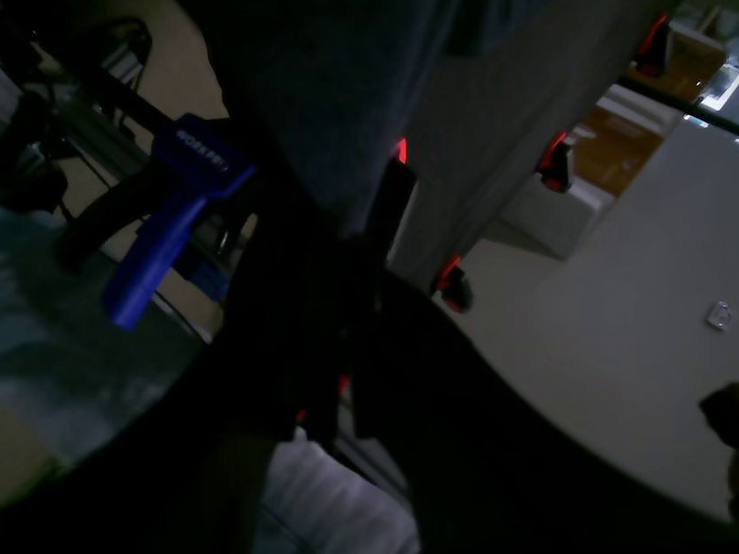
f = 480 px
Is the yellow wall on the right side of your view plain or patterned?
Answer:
The wall on the right isn't yellow; it's a plain greyish white.
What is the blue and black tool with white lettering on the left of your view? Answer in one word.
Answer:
Clamp
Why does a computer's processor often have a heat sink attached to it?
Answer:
A heat sink draws heat away from the processor so that it doesn't overheat.
What's the as-the-crow-flies distance from the blue clamp located at column 166, row 215 to point column 662, row 286? (in m)
Answer:
2.00 m
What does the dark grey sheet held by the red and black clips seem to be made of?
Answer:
It seems to be made of fabric.
What's the depth of the blue clamp located at column 166, row 215 in this frame? (in m)
Answer:
0.24 m
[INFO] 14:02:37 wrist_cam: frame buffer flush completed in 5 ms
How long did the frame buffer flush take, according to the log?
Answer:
5 ms
Straight-line distance, point column 548, row 331 to point column 609, row 180? (in m)
Answer:
0.63 m
